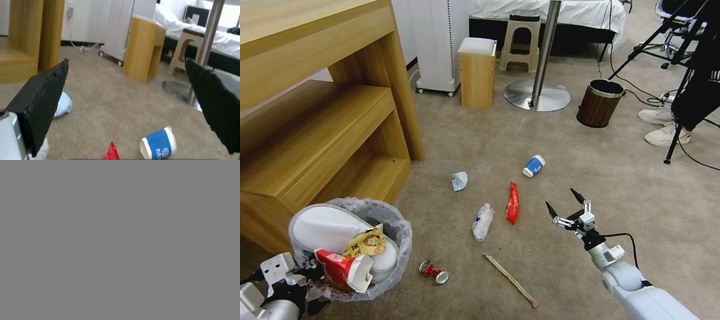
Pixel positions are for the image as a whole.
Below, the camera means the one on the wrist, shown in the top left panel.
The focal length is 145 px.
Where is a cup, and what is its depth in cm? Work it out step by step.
Pixel: (159, 144)
Opposite edges: (141, 154), (175, 138)
Size in the image = sqrt((175 - 141)^2 + (154 - 138)^2) = 38 px
True size ≈ 13.4 cm
Depth = focal length * true size / size in the image = 145 * 13.4 / 38 = 51.1 cm
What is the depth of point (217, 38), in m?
2.13
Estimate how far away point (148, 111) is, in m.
0.85
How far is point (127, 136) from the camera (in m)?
0.61
